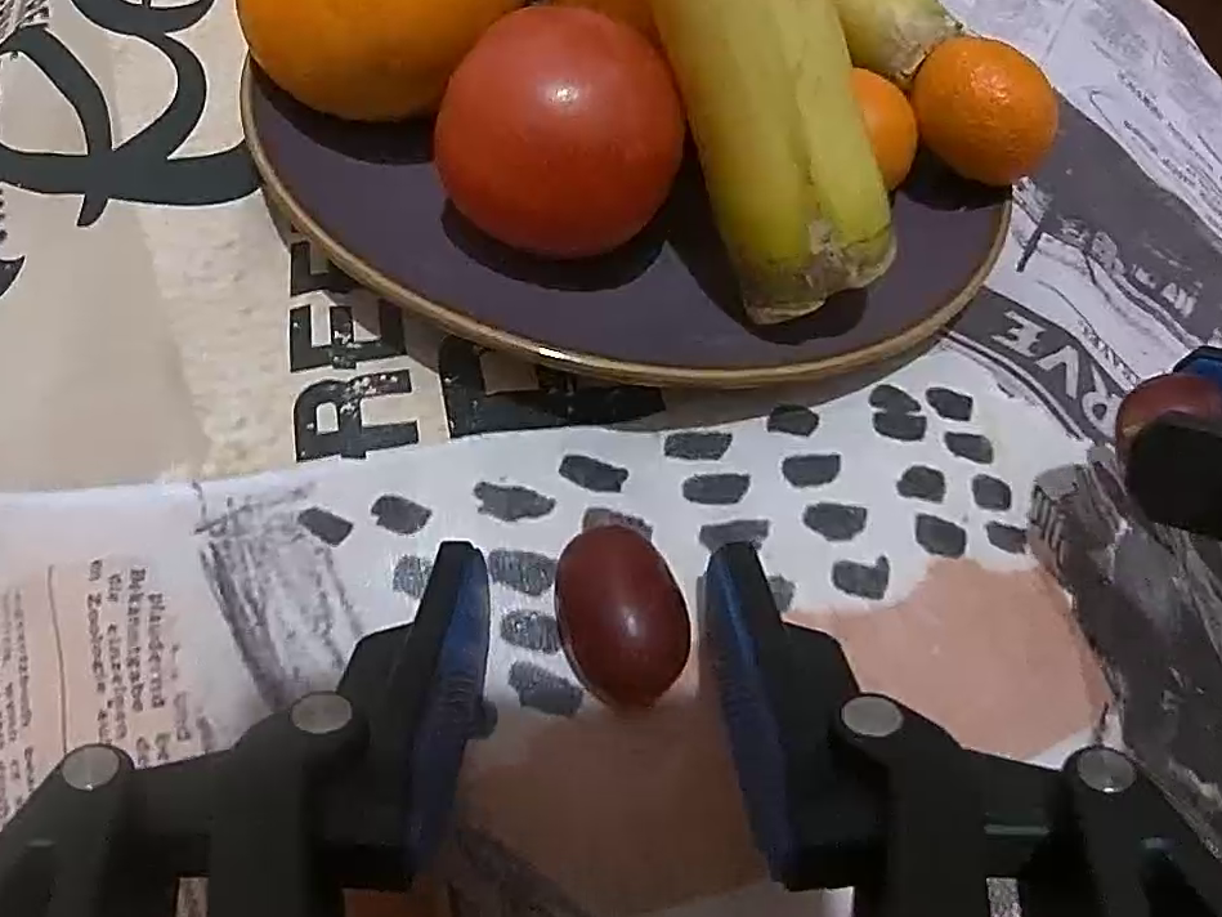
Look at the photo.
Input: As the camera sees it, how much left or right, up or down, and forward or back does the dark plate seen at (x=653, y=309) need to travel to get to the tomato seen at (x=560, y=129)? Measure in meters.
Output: left: 0.017 meters, up: 0.030 meters, back: 0.021 meters
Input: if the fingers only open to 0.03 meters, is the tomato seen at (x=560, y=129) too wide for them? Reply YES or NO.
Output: YES
